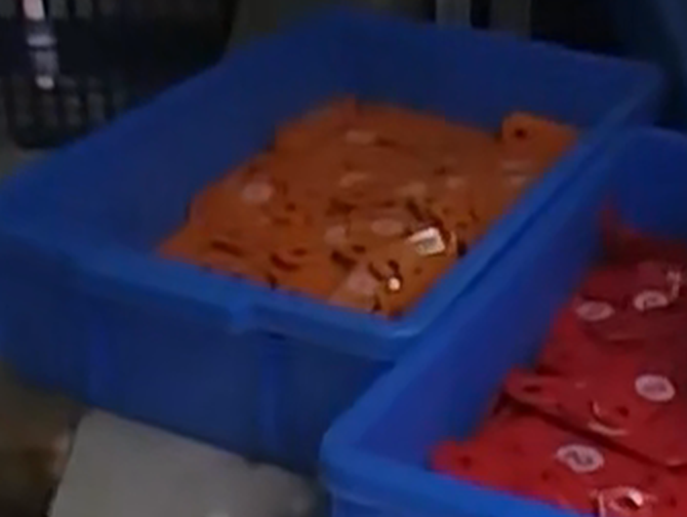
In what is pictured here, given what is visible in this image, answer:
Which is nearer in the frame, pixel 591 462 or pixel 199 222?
pixel 591 462

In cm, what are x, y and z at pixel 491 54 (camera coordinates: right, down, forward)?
(8.5, -11.6, 81.1)

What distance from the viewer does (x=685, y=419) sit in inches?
23.64

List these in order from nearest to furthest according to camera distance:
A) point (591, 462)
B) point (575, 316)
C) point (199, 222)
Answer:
point (591, 462) → point (575, 316) → point (199, 222)

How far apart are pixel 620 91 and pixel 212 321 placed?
0.327m

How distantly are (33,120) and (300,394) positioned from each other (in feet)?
3.512

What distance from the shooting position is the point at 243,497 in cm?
62.5

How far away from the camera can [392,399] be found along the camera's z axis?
0.564m

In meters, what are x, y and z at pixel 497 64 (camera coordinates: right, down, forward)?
(0.089, -0.111, 0.813)

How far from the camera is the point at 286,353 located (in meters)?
0.580

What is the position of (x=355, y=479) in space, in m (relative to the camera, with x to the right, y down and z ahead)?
(0.004, 0.076, 0.484)

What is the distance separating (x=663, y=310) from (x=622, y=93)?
0.559 ft

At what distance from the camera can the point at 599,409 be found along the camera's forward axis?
59.6 centimetres

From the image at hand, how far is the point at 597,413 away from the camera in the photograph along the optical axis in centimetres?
59.4

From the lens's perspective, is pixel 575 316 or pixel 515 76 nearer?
pixel 575 316

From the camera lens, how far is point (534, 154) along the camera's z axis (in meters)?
0.792

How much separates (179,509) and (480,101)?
342 mm

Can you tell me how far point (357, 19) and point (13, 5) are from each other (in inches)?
30.09

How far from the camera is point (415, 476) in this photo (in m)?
0.489

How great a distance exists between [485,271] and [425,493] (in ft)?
0.502

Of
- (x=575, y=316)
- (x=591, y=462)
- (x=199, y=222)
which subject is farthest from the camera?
(x=199, y=222)

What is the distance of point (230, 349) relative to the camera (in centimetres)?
59.4
